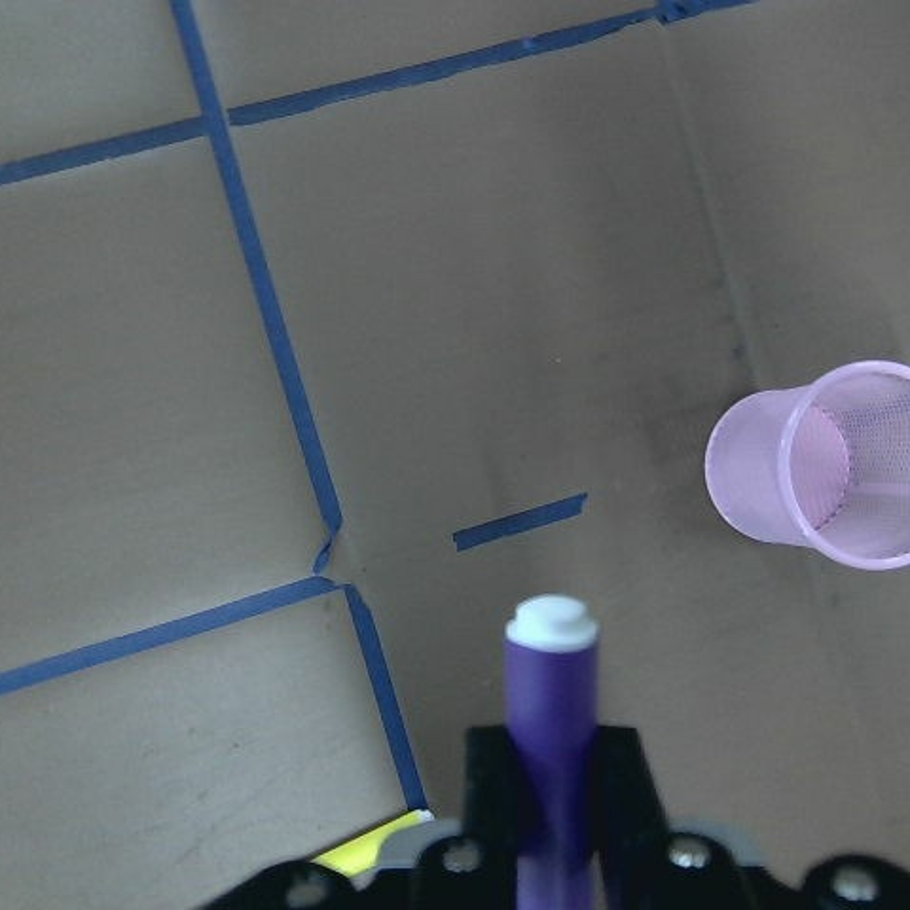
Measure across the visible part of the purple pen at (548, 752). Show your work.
Real size ≈ 1.2 cm
Edges: (518, 752), (588, 752)
Apparent size = 588 − 518 = 70 px
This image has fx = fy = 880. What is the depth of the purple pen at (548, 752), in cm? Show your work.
Depth = focal length × real size ÷ apparent size = 880 × 1.2 ÷ 70 = 15.1 cm
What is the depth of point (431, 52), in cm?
45.8
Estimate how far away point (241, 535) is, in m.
0.443
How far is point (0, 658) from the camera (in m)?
0.429
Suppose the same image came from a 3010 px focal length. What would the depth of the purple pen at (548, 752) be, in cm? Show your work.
Depth = focal length × real size ÷ apparent size = 3010 × 1.2 ÷ 70 = 51.6 cm
